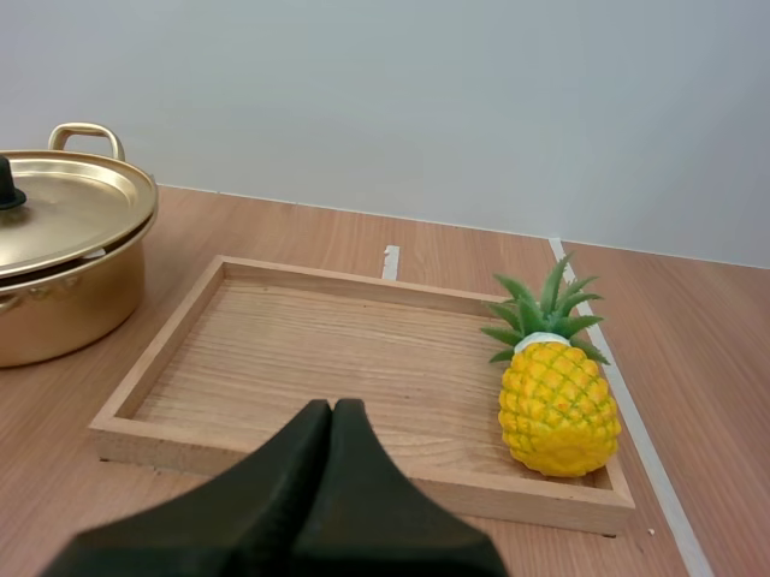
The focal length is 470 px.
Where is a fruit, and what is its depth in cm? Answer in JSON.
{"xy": [560, 423], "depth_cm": 20.9}
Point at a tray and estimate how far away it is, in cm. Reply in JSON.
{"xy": [266, 337], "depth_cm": 30.2}
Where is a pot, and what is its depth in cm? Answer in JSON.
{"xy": [78, 210], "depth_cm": 28.0}
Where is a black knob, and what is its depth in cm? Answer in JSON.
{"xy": [12, 197], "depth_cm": 27.0}
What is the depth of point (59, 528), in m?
0.20
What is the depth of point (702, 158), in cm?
41.5
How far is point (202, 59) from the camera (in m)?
0.40
